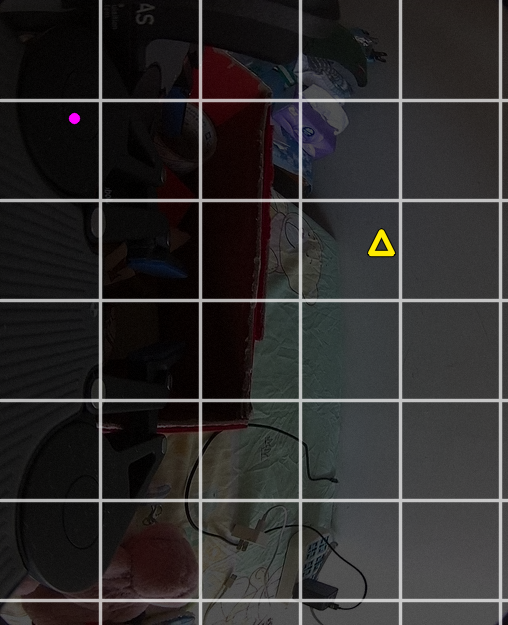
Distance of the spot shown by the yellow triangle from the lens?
0.536 m.
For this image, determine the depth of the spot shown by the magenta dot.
0.041 m.
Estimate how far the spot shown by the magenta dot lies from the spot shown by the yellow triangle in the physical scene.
0.583 m.
